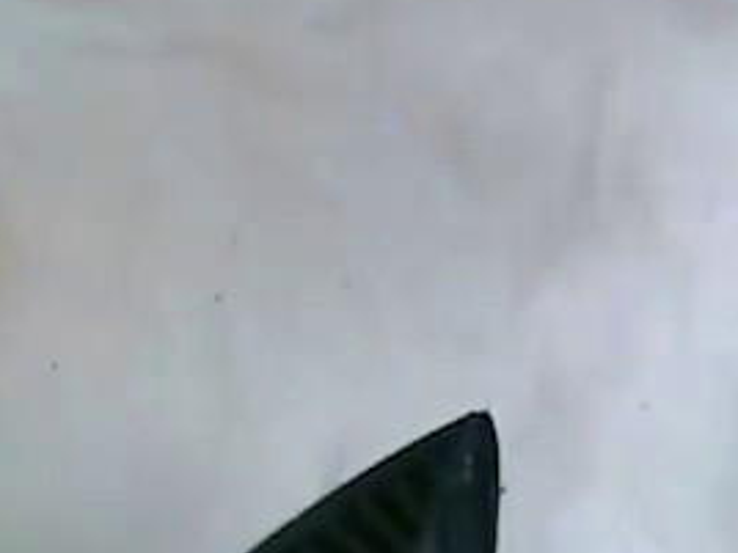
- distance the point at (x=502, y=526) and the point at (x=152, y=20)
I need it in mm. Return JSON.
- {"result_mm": 87}
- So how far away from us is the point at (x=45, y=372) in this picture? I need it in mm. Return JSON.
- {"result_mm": 186}
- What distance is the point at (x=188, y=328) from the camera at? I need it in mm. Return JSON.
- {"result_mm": 182}
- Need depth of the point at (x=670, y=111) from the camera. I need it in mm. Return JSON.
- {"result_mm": 171}
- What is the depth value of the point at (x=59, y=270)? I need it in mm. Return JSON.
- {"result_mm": 185}
